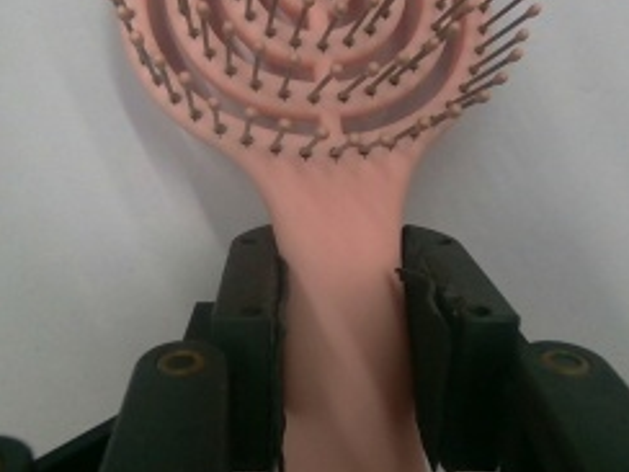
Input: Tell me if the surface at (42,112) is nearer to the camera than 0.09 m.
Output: No.
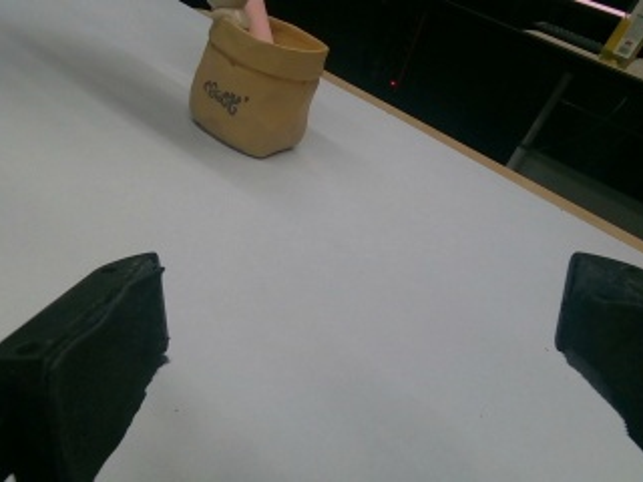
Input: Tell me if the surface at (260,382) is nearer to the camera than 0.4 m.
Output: Yes.
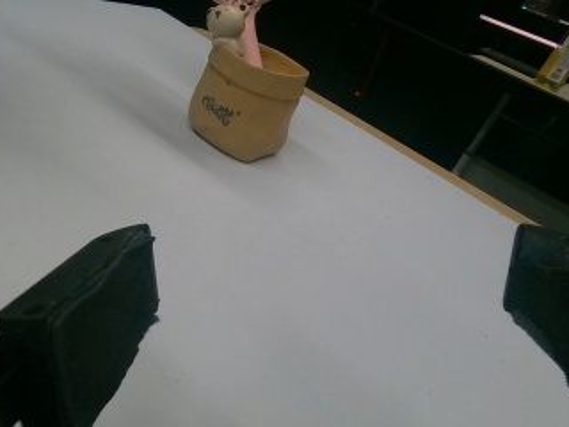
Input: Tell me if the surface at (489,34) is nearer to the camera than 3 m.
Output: Yes.
